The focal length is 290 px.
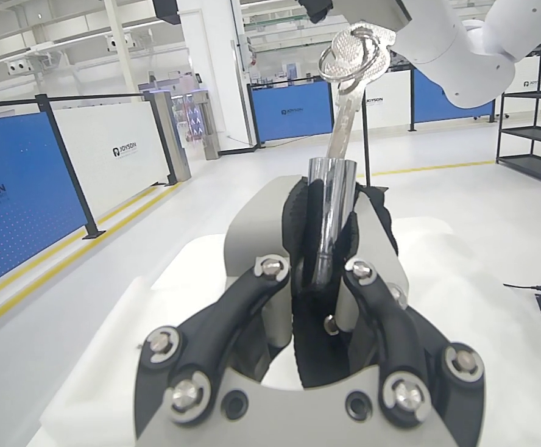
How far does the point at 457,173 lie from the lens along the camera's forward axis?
103.09 inches

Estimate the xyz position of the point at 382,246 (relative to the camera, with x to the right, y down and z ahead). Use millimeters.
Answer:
(39, 8, 100)

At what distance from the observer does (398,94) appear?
4.56m

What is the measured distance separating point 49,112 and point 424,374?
2.93 m

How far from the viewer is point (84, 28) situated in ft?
17.14

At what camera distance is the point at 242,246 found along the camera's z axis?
9.5 cm

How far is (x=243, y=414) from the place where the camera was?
0.202 ft

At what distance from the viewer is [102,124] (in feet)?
9.24

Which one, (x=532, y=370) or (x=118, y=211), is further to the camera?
(x=118, y=211)

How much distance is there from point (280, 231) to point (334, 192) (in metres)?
0.03

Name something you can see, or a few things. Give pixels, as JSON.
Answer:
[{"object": "single ring", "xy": [326, 72]}]

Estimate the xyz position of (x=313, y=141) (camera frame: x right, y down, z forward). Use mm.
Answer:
(773, -1488, 5167)

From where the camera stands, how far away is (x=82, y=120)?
2586 mm

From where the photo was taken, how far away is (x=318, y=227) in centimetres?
10.7

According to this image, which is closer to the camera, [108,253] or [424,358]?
[424,358]

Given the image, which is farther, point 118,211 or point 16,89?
point 16,89

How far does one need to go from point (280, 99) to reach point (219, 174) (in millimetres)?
2020

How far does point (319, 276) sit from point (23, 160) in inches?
105.12
